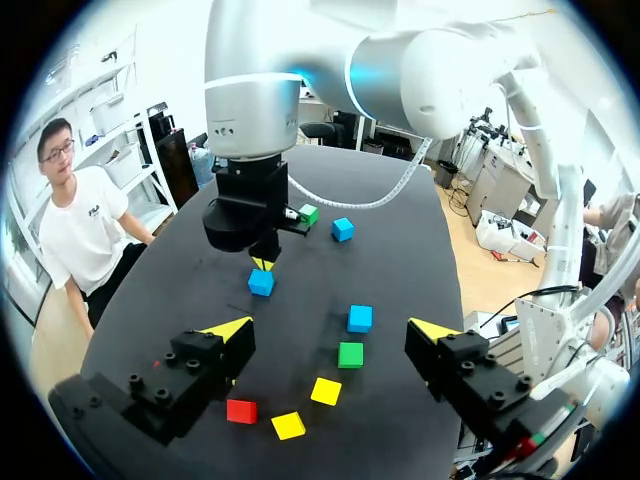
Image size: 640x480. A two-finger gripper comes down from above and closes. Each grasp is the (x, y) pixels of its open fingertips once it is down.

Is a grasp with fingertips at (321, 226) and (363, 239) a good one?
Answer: Yes

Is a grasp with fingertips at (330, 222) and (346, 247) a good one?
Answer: Yes

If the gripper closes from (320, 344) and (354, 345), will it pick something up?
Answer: No

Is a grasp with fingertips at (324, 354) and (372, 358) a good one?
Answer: Yes

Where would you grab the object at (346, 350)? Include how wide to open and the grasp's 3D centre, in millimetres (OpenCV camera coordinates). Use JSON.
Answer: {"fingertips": [[329, 357], [367, 357]], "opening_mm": 52, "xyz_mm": [26, 154, 255]}

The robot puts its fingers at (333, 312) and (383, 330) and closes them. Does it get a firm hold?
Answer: Yes

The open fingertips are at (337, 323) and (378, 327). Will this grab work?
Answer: Yes

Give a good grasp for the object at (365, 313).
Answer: [[340, 320], [375, 323]]

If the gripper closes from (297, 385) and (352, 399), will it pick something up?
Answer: Yes

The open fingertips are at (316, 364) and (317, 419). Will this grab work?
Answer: Yes

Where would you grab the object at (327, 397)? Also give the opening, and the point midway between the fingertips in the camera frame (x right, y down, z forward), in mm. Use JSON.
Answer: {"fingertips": [[306, 386], [344, 397]], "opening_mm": 51, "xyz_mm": [-6, 188, 220]}

